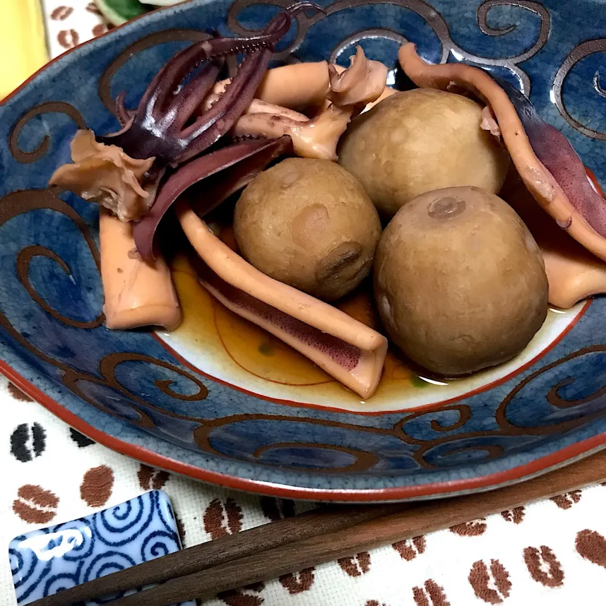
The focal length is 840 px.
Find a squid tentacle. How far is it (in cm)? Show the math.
Location: (184, 101)
Edges: (127, 153), (311, 3)
Span in pixels = sqrt((311 - 127)^2 + (153 - 3)^2) = 237 px
Actual span: about 6.0 cm
Distance from the camera = focal length * actual span / span in pixels = 840 * 6.0 / 237 = 21.3 cm
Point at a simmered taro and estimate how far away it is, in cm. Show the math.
Location: (460, 281)
Edges: (439, 190), (479, 369)
Span in pixels = sqrt((479 - 439)^2 + (369 - 190)^2) = 183 px
Actual span: about 4.3 cm
Distance from the camera = focal length * actual span / span in pixels = 840 * 4.3 / 183 = 19.7 cm
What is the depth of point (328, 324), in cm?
20.3
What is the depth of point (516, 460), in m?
0.174
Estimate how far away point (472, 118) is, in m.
0.214
